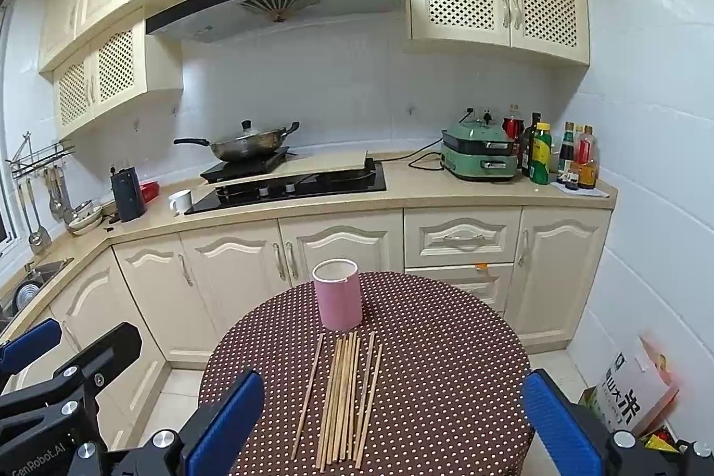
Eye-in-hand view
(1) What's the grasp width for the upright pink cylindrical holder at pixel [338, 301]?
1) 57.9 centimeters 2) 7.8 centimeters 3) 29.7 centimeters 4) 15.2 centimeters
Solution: 2
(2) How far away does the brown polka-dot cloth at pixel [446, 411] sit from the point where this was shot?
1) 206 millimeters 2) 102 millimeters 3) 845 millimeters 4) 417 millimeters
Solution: 4
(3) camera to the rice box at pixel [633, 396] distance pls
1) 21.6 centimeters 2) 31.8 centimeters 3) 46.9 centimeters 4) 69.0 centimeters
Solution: 4
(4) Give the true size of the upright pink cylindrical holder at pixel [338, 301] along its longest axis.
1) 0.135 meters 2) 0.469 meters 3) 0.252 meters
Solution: 1
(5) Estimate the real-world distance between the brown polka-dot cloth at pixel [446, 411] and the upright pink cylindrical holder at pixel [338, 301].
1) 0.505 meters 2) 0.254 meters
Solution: 2
